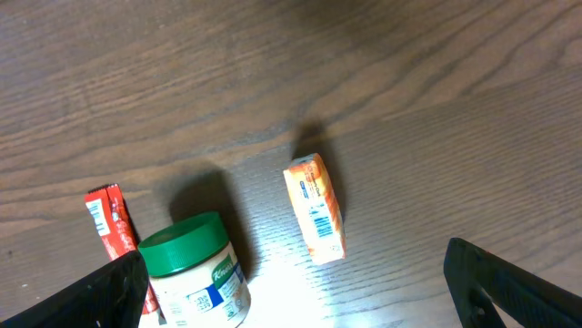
Prompt: For alignment with the jar, how should the TCP move across and up or down in its own frame? Round it.
Response: left 0.07 m, down 0.09 m

Prompt: How far forward must the end effector still travel before its fingertips come level with the orange box at <307, 181>? Round it.
Response: about 0.11 m

Prompt: From where this photo was taken, how far away is the jar? Round it.
Response: about 0.21 m

Prompt: Is the gripper's aim off the orange box at <307, 181> by no more than 0.015 m? Reply YES or NO.
Response: NO

